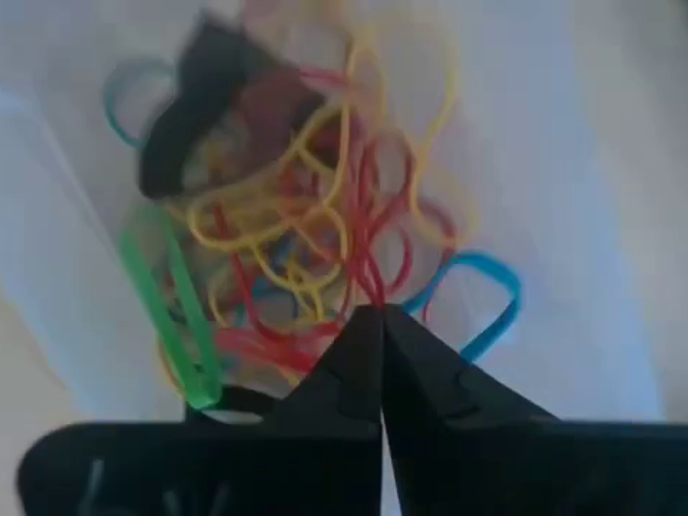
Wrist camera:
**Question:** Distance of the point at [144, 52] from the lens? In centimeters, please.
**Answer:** 15.4

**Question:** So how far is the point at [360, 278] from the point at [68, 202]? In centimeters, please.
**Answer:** 10.9

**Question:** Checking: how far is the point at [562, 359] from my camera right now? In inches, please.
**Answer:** 8.3

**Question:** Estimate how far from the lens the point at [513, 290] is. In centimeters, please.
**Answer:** 20.0

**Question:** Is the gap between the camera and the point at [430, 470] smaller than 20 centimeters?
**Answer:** yes

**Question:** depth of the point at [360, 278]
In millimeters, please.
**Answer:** 180

